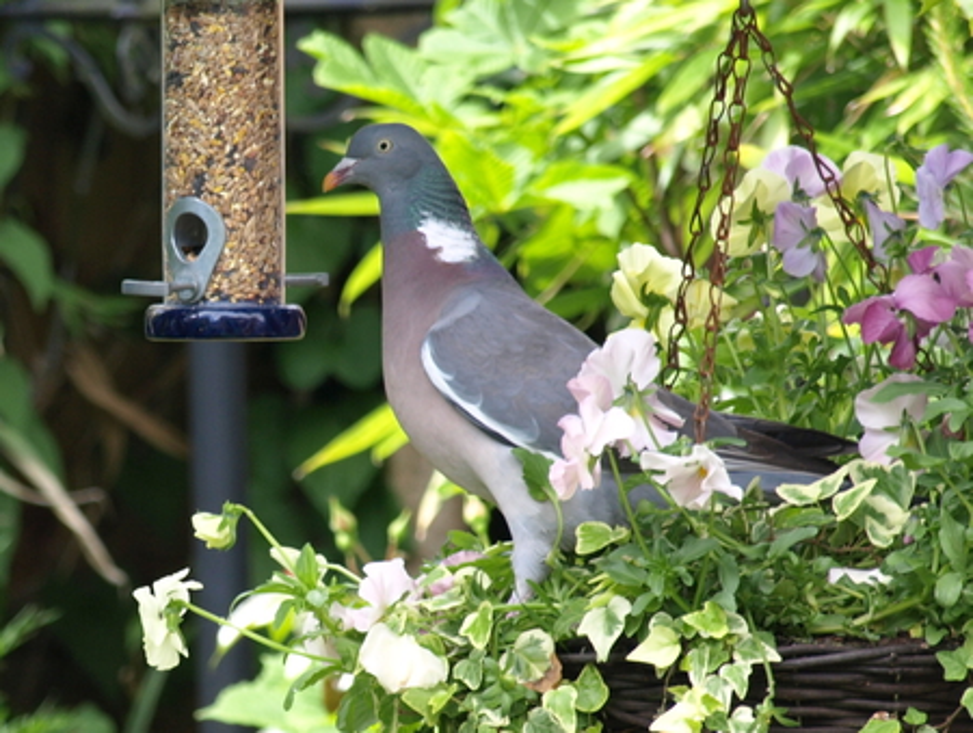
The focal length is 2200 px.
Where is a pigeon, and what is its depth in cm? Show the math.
Location: (502, 357)
Edge pixels: (325, 189), (770, 487)
Span in the image = √((770 - 325)² + (487 - 189)²) = 536 px
Actual span ≈ 27.0 cm
Depth = focal length · actual span / span in the image = 2200 · 27.0 / 536 = 110.8 cm
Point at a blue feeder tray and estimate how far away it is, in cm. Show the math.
Location: (223, 323)
Edge pixels: (145, 323), (305, 323)
Span in the image = 305 - 145 = 160 px
Actual span ≈ 8.9 cm
Depth = focal length · actual span / span in the image = 2200 · 8.9 / 160 = 122.4 cm
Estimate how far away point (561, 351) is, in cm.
110.6
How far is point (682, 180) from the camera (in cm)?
163.4
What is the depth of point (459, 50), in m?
1.646
